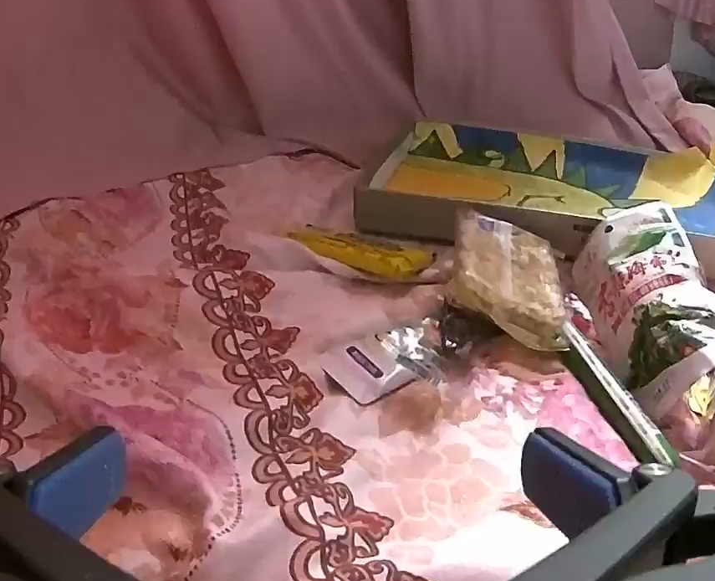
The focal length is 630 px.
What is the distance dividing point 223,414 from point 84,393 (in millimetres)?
75

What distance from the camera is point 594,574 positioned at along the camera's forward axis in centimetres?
6.8

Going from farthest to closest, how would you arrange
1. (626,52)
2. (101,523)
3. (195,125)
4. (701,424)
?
(626,52) → (195,125) → (701,424) → (101,523)

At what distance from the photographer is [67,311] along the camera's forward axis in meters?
0.364

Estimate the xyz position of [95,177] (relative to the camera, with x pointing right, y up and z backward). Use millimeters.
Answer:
(-232, 100, -513)

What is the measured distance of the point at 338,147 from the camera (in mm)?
661

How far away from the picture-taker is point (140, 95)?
606 millimetres

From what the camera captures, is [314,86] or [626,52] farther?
[626,52]

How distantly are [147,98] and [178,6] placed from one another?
10.4 centimetres

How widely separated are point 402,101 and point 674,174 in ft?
1.106

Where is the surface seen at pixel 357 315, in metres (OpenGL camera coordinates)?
(0.000, -0.015, -0.389)

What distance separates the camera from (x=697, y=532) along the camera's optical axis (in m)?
0.084

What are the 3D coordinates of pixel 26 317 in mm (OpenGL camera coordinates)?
(-206, -17, -349)

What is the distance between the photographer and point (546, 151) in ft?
2.171

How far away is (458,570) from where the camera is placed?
226 mm

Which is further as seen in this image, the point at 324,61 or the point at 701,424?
the point at 324,61

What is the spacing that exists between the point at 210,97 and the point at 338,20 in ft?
0.557

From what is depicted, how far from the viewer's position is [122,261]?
1.399 feet

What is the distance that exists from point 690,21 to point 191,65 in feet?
2.805

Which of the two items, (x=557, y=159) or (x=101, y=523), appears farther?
(x=557, y=159)

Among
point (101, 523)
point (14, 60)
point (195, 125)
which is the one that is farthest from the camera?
point (195, 125)

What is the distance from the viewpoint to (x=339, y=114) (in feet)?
2.284

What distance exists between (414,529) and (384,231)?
28.8 centimetres
